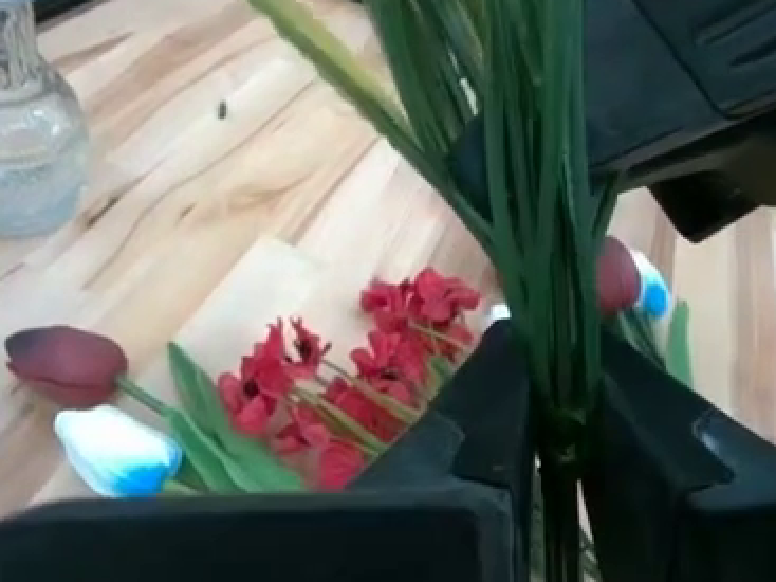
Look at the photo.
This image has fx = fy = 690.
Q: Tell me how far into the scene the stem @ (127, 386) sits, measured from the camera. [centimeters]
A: About 31.3 centimeters.
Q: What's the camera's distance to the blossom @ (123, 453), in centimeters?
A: About 26.1 centimeters.
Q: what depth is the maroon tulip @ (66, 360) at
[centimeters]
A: About 29.0 centimeters.
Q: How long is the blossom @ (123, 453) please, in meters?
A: About 0.049 meters.
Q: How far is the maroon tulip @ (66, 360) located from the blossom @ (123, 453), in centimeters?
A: About 5.8 centimeters.
